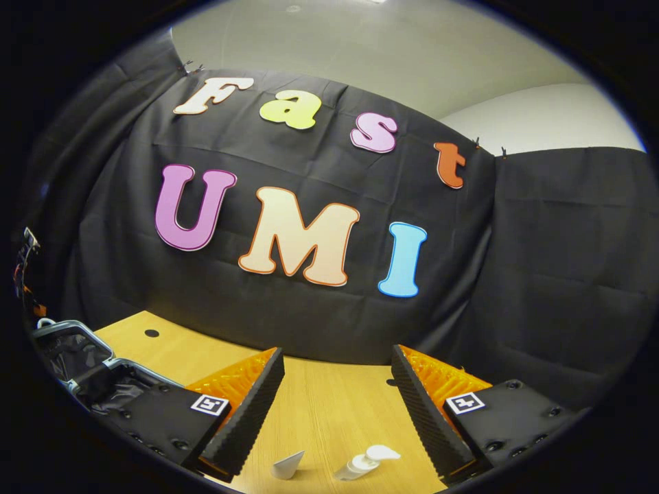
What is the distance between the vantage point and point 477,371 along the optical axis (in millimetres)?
689

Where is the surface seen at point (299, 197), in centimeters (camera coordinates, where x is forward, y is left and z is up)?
(70.5, 9.9, 18.4)

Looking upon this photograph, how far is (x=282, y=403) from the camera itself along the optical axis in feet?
1.406

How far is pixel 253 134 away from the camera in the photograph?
26.76 inches

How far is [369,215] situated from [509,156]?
3.526ft

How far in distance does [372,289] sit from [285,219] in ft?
1.306

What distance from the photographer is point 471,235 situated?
87.0 centimetres

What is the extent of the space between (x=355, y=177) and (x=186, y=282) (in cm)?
72.2

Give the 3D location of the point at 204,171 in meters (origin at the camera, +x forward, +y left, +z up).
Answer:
(0.629, 0.433, 0.299)

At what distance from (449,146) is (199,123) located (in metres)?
1.150

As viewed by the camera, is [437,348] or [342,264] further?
[437,348]

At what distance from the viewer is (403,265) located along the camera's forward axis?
771mm

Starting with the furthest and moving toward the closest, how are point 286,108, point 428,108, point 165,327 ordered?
point 428,108
point 286,108
point 165,327

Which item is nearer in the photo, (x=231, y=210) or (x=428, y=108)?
(x=231, y=210)

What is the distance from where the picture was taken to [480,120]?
4.795 ft

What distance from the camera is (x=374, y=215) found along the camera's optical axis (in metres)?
0.770

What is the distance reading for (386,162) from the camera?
2.613 feet

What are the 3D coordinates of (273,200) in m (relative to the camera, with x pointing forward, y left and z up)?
(0.679, 0.181, 0.170)

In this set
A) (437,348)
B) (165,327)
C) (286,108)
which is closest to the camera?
(165,327)

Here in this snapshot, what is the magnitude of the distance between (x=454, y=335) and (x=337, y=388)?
26.81 inches

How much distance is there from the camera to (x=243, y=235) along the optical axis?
0.652 metres

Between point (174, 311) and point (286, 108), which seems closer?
point (174, 311)

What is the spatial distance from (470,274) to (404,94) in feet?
7.884
